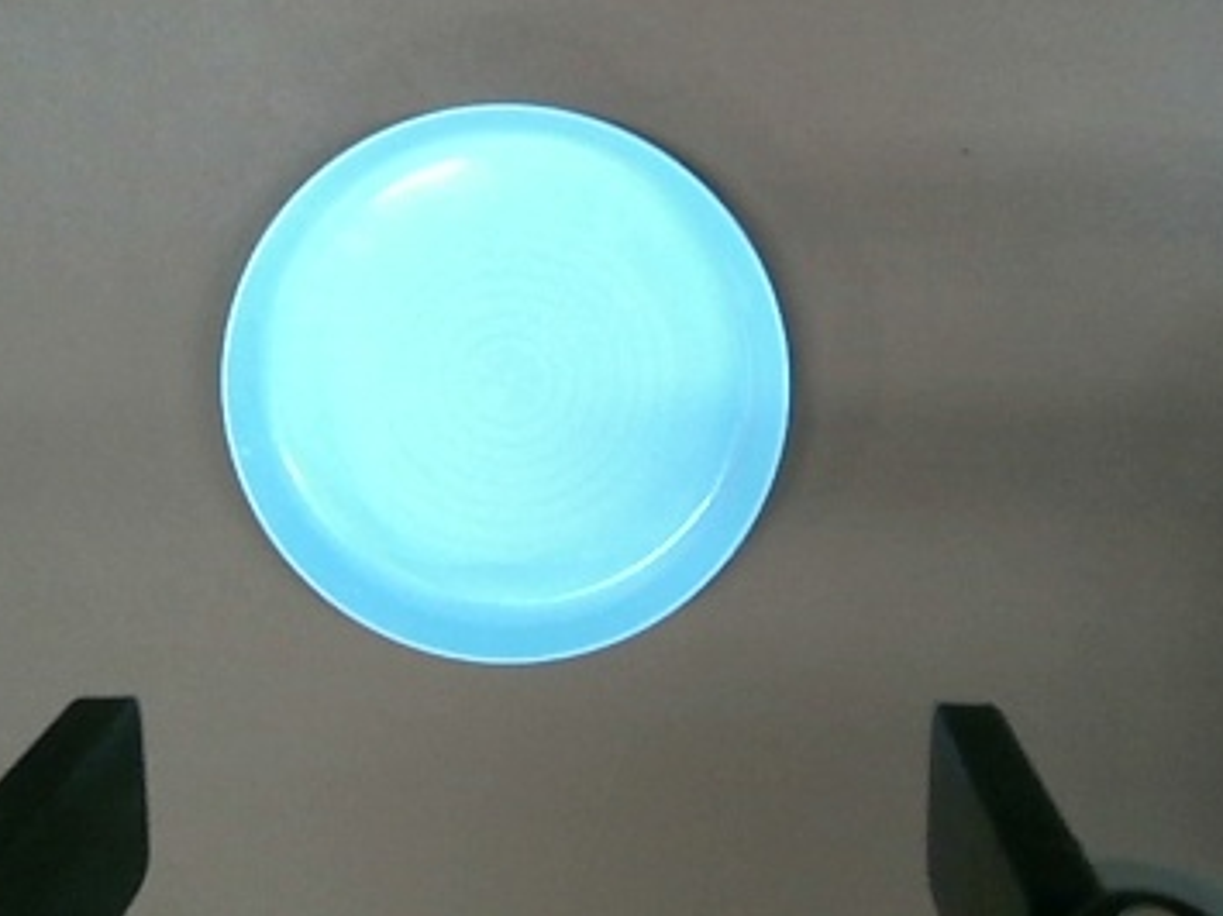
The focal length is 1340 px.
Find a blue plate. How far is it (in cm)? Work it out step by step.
Position in the image: (508, 387)
Opposite edges: (307, 185), (704, 581)
Size in the image = √((704 − 307)² + (581 − 185)²) = 561 px
True size ≈ 18.4 cm
Depth = focal length × true size ÷ size in the image = 1340 × 18.4 ÷ 561 = 44.0 cm
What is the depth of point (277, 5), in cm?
44.1
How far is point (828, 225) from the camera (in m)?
0.449
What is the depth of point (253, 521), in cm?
45.8
